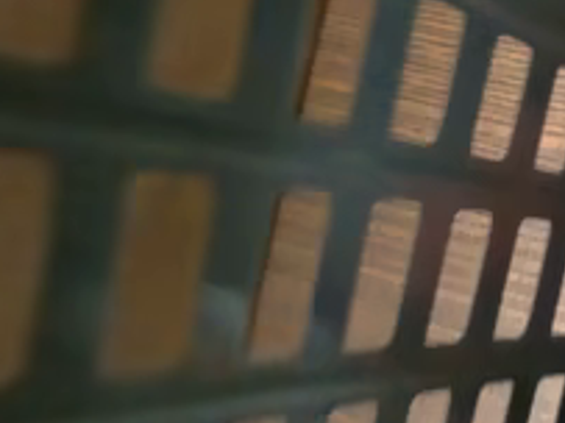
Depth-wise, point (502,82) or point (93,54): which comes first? point (93,54)
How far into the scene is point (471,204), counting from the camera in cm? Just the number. 16.6
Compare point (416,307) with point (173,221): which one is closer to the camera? point (173,221)
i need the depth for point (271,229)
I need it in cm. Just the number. 13.4
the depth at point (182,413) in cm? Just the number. 12.9
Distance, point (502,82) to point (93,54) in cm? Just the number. 8.1
